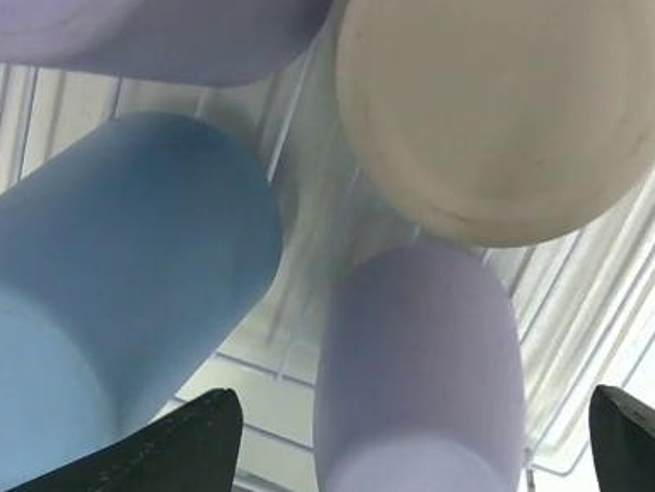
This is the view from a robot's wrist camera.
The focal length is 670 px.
Operator: If I'm looking into the lens and want the cup moved next to the lavender tumbler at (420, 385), do I move it to my right or left?
Robot: left
Operator: Which side of centre, right or left, is the only one the cup is present in?
Robot: left
